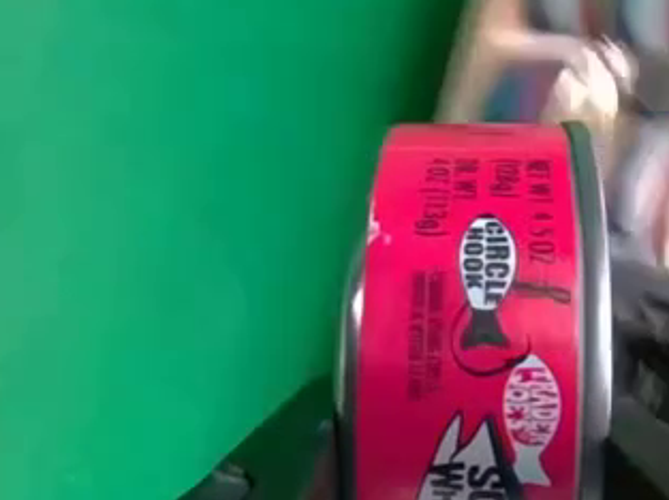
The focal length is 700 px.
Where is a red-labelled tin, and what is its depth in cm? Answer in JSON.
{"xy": [469, 372], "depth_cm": 8.4}
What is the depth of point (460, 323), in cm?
8.5
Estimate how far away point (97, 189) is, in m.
0.229
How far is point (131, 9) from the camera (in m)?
0.222
